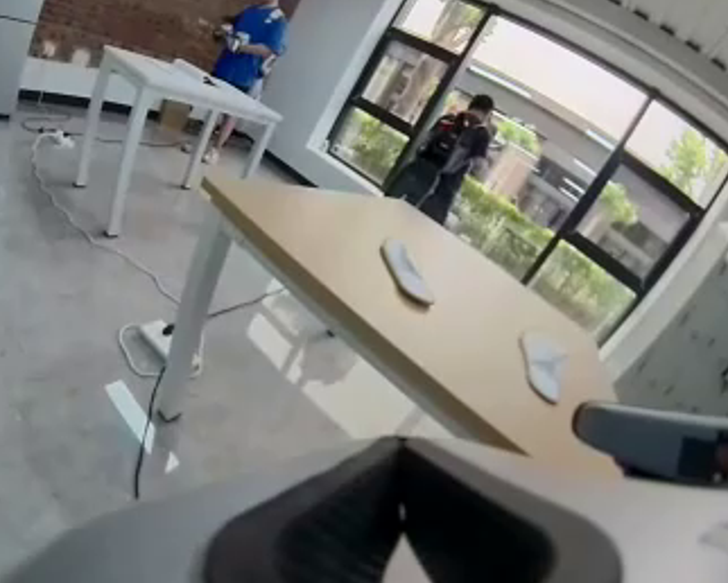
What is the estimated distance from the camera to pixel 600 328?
8.140ft

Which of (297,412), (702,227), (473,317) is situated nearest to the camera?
(473,317)

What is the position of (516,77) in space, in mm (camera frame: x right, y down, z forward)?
(1272, -1796, 2398)

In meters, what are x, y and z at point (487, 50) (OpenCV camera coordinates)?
(1.055, -2.094, 2.451)

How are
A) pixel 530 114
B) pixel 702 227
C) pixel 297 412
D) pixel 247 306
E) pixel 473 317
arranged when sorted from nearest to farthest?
pixel 473 317
pixel 297 412
pixel 247 306
pixel 702 227
pixel 530 114

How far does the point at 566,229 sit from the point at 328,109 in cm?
240.6

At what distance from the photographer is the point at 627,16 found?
5.134 ft

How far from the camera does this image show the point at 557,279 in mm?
2588

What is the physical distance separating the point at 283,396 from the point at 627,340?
2.365m

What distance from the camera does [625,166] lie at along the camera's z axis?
2124mm

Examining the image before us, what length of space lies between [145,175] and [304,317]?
4.561 ft

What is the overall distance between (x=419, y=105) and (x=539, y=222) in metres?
1.507

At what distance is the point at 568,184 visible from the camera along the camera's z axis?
2393 mm

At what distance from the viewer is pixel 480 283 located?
91.3 cm

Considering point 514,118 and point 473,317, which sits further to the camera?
point 514,118

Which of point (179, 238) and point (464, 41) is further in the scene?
point (464, 41)

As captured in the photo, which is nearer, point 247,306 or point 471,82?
point 247,306

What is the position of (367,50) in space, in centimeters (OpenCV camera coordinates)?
(0.9, -227.8, 279.6)

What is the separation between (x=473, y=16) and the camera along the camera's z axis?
2.415 m

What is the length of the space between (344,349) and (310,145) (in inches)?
94.03

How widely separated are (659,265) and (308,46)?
3.743 m

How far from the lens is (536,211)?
100.92 inches

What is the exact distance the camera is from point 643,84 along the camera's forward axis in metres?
1.881
